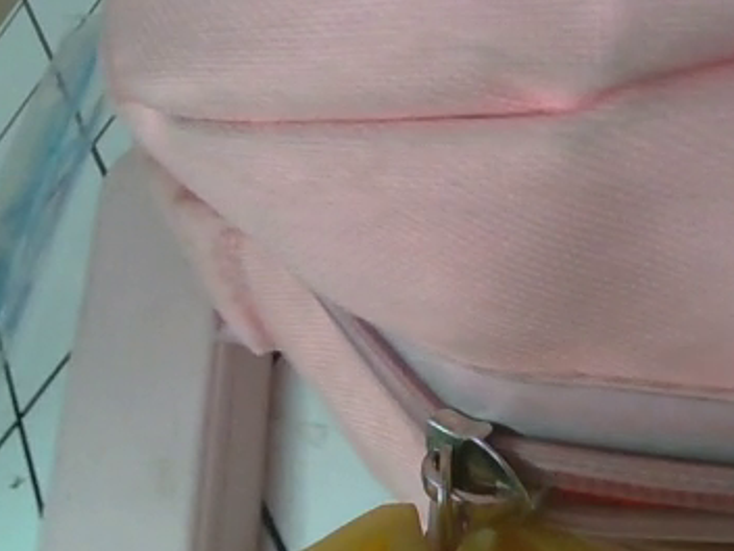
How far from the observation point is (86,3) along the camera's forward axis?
1.645ft

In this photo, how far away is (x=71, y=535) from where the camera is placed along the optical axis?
0.973 ft

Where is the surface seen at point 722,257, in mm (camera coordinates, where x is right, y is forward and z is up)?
(37, 84, 2)

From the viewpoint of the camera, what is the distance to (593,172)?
3.29 inches

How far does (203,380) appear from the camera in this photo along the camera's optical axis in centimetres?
27.9

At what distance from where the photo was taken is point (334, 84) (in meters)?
0.093

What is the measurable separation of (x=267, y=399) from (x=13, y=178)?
0.276 m

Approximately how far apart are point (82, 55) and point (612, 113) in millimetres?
451

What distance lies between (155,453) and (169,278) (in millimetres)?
64

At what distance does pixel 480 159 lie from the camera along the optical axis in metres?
0.087

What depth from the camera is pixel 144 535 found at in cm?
27.3

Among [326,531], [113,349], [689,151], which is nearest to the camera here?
[689,151]

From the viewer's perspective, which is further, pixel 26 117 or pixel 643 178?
pixel 26 117

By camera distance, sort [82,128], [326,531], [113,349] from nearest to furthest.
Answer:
[326,531], [113,349], [82,128]

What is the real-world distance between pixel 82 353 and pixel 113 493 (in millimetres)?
64

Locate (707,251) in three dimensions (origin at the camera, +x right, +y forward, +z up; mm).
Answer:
(36, 85, 3)

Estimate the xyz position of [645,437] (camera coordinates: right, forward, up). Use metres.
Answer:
(0.033, 0.096, -0.019)

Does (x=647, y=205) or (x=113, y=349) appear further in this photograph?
(x=113, y=349)

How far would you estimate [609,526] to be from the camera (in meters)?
0.099

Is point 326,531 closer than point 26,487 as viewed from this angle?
Yes

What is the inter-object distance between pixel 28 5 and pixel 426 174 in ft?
1.815

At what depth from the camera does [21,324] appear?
420mm
